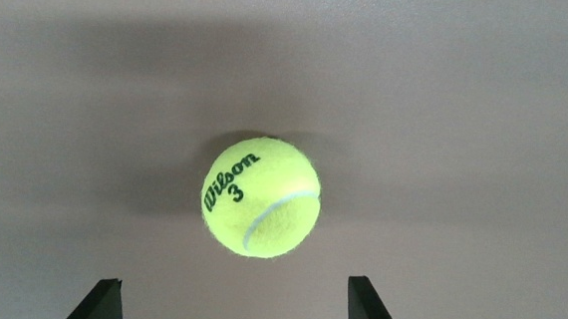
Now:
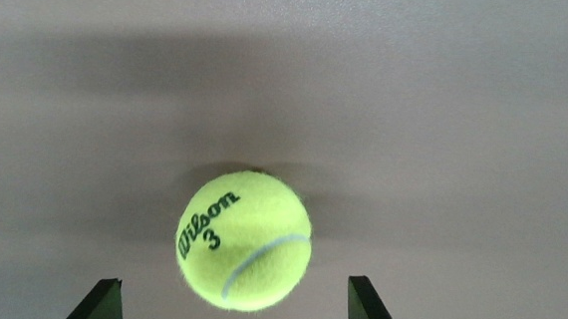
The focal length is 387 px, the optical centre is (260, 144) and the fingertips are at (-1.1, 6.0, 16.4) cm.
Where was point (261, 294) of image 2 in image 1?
[277, 241]
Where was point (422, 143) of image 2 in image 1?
[420, 116]
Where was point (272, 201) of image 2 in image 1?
[288, 162]
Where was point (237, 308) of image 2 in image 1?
[256, 255]
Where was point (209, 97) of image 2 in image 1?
[229, 72]
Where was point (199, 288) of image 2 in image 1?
[223, 236]
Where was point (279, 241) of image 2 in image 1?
[294, 196]
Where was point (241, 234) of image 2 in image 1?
[261, 189]
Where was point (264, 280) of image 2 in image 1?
[280, 229]
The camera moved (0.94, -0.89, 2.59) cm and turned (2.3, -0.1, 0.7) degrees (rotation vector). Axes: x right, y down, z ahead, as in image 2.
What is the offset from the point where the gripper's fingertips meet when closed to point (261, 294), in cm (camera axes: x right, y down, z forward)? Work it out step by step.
Same point in image 1: (277, 241)
Lens distortion: small
Corrected for the turn = (277, 241) rotated by (-2.3, 0.1, -0.7) degrees = (279, 257)
Disparity in y = 257 - 294 = -37 px
Pixels from centre = 257 - 144 = 113 px
Depth = (focal length * move down - pixels from centre * move ahead) / disparity = (387 * (-0.89) - 113 * 2.59) / (-37) = (-344.43 - 292.67) / (-37) = -637.1 / (-37) = 17.2 cm
Right of the camera = (x - centre x) * depth / focal length = (261 - 260) * 17.2 / 387 = 0.0 cm
Down from the camera = (y - centre y) * depth / focal length = (294 - 144) * 17.2 / 387 = 6.7 cm
Offset = (right, down, depth) - fingertips = (0.0, 6.7, 17.2) - (-1.1, 6.0, 16.4) = (1.1, 0.7, 0.8) cm
Between the fingers? maybe
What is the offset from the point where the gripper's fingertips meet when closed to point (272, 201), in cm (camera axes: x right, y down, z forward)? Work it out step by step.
Same point in image 1: (288, 162)
Lens distortion: small
Corrected for the turn = (288, 162) rotated by (-2.3, 0.1, -0.7) degrees = (289, 177)
Disparity in y = 177 - 201 = -24 px
Pixels from centre = 177 - 144 = 33 px
Depth = (focal length * move down - pixels from centre * move ahead) / disparity = (387 * (-0.89) - 33 * 2.59) / (-24) = (-344.43 - 85.47) / (-24) = -429.9 / (-24) = 17.9 cm
Right of the camera = (x - centre x) * depth / focal length = (272 - 260) * 17.9 / 387 = 0.6 cm
Down from the camera = (y - centre y) * depth / focal length = (201 - 144) * 17.9 / 387 = 2.6 cm
Offset = (right, down, depth) - fingertips = (0.6, 2.6, 17.9) - (-1.1, 6.0, 16.4) = (1.7, -3.4, 1.5) cm
Between the fingers? no
